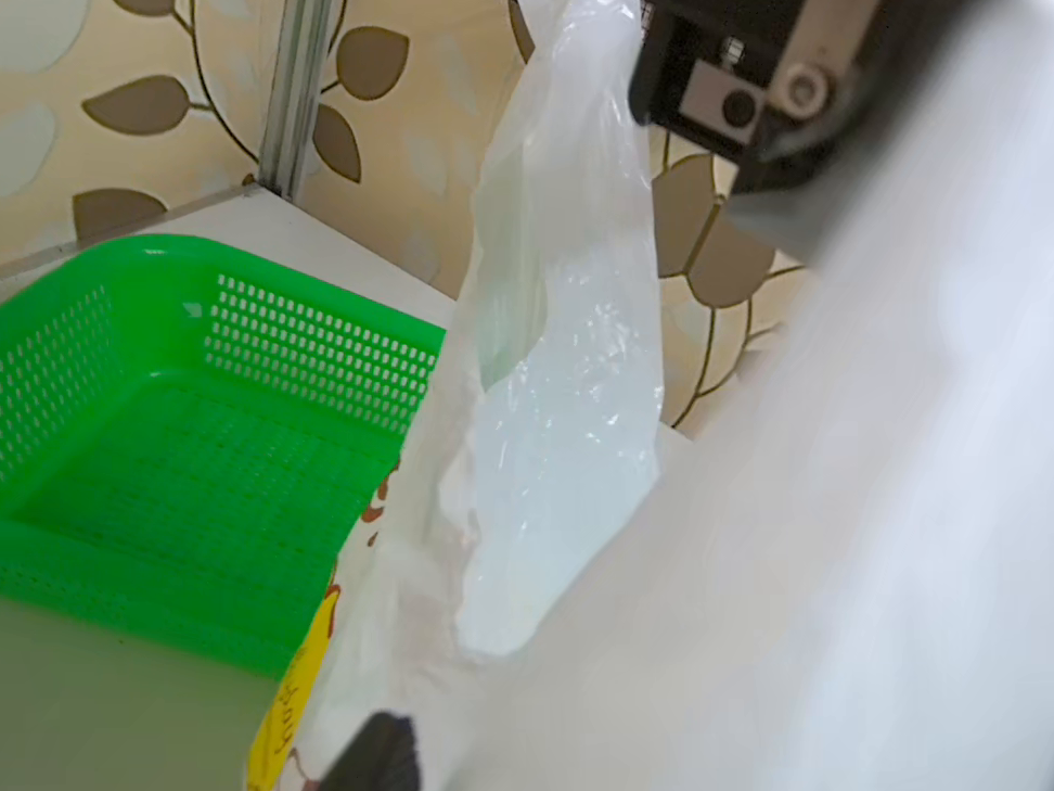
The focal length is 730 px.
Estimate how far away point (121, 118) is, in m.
0.63
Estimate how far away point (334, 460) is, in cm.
54.3
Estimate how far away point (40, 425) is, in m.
0.44
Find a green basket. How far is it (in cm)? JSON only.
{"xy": [25, 390], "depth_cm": 42.0}
